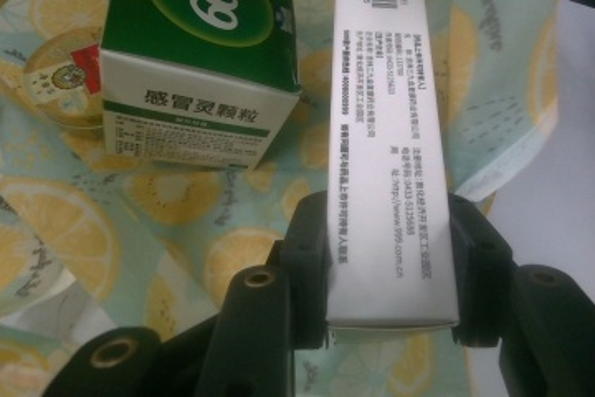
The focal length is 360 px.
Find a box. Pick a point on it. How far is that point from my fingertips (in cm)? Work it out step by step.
Where the fingertips would meet: at (377, 222), depth ~ 11.4 cm
Box: at (199, 71), depth ~ 14.0 cm
Ahead = object depth - fingertip depth = 14.0 - 11.4 = 2.6 cm
Right of the fingertips ~ -6.8 cm
Down from the fingertips ~ -5.7 cm
Straight-line distance = sqrt(ahead**2 + right**2 + down**2) = sqrt(2.6**2 + (-6.8)**2 + (-5.7)**2) = 9.2 cm
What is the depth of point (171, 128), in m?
0.17
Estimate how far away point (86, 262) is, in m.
0.18
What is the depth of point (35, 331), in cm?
16.8
